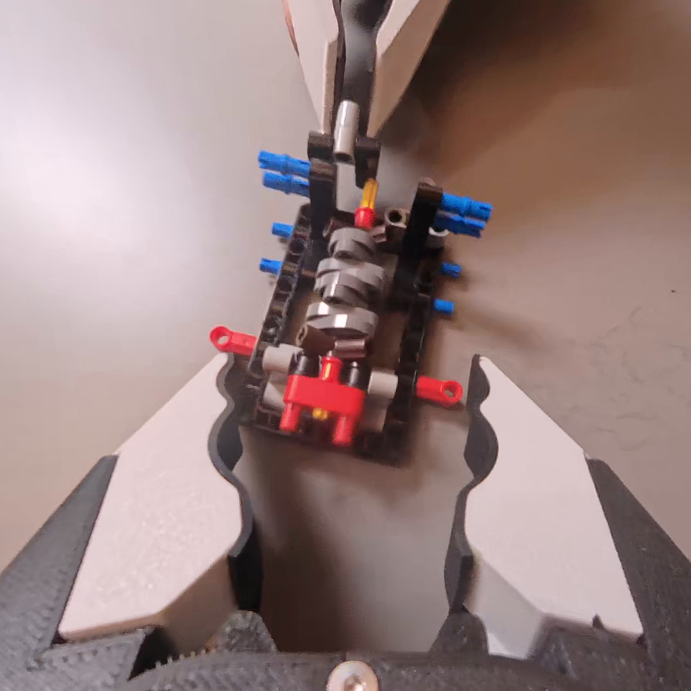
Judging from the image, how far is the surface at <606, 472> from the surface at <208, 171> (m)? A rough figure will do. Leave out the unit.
0.17
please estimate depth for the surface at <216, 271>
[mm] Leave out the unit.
167
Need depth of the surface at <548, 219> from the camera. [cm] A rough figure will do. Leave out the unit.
18
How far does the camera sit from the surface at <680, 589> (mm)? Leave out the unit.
60
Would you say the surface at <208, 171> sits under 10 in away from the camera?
Yes
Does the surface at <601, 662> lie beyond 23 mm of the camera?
Yes
